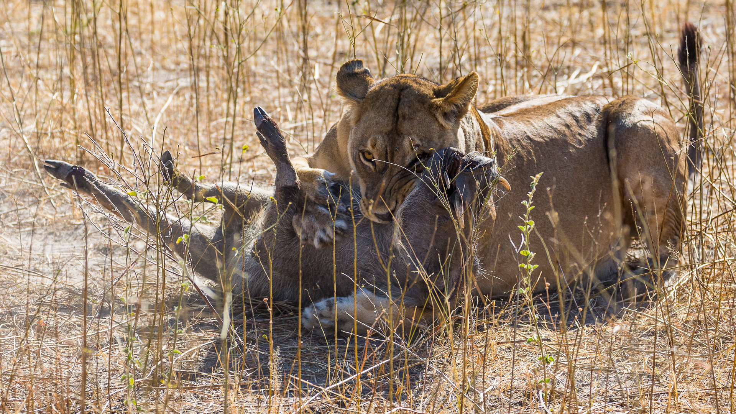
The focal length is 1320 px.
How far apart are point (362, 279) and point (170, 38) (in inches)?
420

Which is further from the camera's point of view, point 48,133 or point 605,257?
point 48,133

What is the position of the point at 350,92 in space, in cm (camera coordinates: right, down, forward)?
(-10, -62, 716)

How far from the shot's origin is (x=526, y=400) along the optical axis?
17.0ft

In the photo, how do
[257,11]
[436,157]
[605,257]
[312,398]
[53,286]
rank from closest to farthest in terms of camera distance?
1. [312,398]
2. [436,157]
3. [53,286]
4. [605,257]
5. [257,11]

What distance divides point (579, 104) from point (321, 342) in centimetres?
322

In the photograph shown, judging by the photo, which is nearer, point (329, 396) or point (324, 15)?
point (329, 396)

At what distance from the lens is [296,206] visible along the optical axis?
6746mm

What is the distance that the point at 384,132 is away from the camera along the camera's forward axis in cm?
648

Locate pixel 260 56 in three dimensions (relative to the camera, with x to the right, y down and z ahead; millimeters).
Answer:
(-1320, -1854, 16281)

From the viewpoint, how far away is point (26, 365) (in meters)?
5.37

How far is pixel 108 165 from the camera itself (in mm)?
5469

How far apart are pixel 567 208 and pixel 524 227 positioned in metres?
3.19

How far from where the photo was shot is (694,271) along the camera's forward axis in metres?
7.50

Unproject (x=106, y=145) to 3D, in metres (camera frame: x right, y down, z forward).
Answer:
(-2.14, -0.50, 10.83)

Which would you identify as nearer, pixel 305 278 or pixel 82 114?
pixel 305 278

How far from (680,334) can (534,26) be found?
38.5 feet

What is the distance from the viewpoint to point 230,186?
8.19 metres

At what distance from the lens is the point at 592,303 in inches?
310

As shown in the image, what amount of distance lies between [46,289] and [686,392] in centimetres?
336

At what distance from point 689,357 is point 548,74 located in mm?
9173

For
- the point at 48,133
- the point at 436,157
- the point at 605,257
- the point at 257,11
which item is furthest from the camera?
the point at 257,11

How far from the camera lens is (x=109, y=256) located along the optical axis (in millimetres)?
8117
